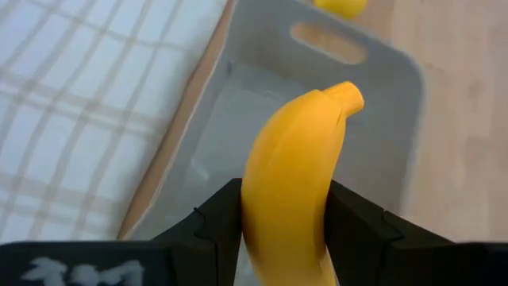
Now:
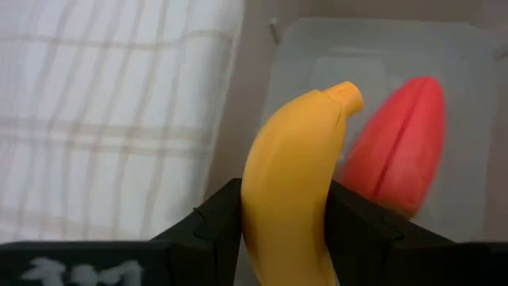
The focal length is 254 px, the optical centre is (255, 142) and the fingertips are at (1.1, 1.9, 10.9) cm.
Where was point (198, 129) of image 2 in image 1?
[158, 119]
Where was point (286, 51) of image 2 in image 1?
[233, 84]
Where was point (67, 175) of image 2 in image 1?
[7, 127]
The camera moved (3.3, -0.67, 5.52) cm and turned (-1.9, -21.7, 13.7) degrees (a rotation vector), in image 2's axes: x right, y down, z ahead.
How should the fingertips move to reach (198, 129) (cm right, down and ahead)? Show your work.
Match in image 1: (158, 119)
Lens distortion: small
Corrected for the turn = (158, 119) rotated by (1.9, 21.7, -13.7) degrees = (254, 123)
Parallax in x = 254 - 198 = 56 px
Pixels from centre = 254 - 255 = -1 px
Depth = (focal length · move right - pixels from centre · move ahead) / parallax = (254 · 3.3 - (-1) · 5.52) / 56 = (838.2 - (-5.52)) / 56 = 843.72 / 56 = 15.1 cm
Right of the camera = (x - centre x) · depth / focal length = (198 - 255) · 15.1 / 254 = -3.4 cm
Down from the camera = (y - centre y) · depth / focal length = (129 - 142) · 15.1 / 254 = -0.8 cm
Offset = (right, down, depth) - fingertips = (-3.4, -0.8, 15.1) - (1.1, 1.9, 10.9) = (-4.5, -2.7, 4.2) cm
If I closed now, would that point be between the fingertips? no
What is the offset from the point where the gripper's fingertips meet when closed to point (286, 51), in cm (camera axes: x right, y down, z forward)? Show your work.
Match in image 1: (233, 84)
Lens distortion: small
Corrected for the turn = (233, 84) rotated by (1.9, 21.7, -13.7) degrees = (316, 69)
Parallax in x = 316 - 286 = 30 px
Pixels from centre = 316 - 255 = 61 px
Depth = (focal length · move right - pixels from centre · move ahead) / parallax = (254 · 3.3 - 61 · 5.52) / 30 = (838.2 - 336.72) / 30 = 501.48 / 30 = 16.7 cm
Right of the camera = (x - centre x) · depth / focal length = (286 - 255) · 16.7 / 254 = 2.0 cm
Down from the camera = (y - centre y) · depth / focal length = (51 - 142) · 16.7 / 254 = -6.0 cm
Offset = (right, down, depth) - fingertips = (2.0, -6.0, 16.7) - (1.1, 1.9, 10.9) = (0.9, -7.9, 5.8) cm
If I closed now, would that point be between the fingertips? no
